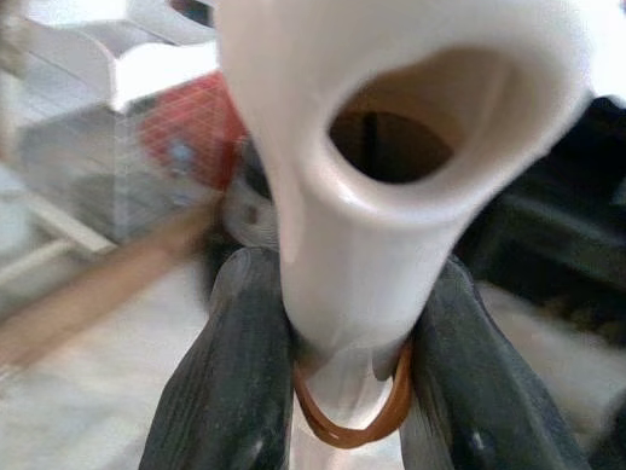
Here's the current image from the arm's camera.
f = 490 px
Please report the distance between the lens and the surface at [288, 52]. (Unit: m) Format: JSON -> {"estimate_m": 0.047}
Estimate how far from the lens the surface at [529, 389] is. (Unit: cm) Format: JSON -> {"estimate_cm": 6.0}
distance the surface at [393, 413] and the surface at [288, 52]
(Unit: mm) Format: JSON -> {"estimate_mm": 57}
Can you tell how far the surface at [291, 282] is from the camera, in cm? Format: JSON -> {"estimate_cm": 6.4}
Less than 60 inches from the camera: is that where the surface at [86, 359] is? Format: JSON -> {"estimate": true}
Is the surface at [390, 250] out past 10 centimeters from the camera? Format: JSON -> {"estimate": false}
